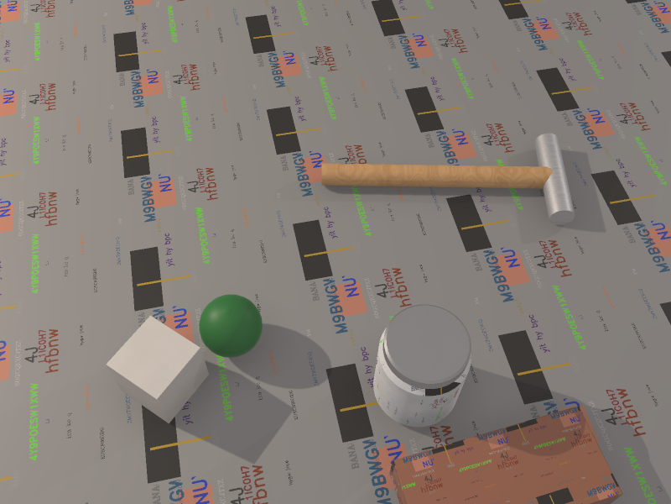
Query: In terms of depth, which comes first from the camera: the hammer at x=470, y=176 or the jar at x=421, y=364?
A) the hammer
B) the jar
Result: B
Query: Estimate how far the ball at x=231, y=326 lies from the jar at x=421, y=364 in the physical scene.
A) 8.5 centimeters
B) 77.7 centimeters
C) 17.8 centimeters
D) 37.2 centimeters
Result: C
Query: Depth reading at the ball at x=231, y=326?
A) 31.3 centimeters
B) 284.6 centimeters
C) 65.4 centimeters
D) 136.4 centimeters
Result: C
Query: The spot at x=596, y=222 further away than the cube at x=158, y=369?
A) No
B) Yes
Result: B
